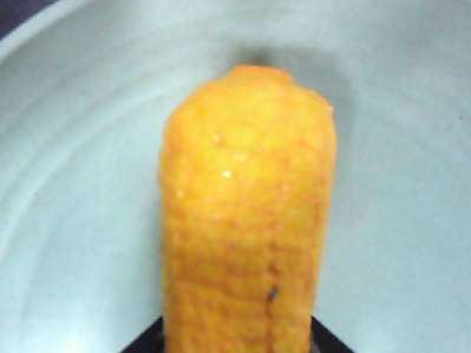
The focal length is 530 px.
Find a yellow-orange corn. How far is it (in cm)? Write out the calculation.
Position in the image: (248, 150)
Edge pixels: (164, 288), (314, 288)
Size in the image = 314 − 164 = 150 px
Physical size ≈ 3.0 cm
Depth = focal length × physical size / size in the image = 530 × 3.0 / 150 = 10.6 cm
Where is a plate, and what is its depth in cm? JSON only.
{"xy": [5, 269], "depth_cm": 13.9}
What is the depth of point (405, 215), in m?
0.149
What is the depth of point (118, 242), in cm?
14.4
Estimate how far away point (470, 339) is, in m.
0.153
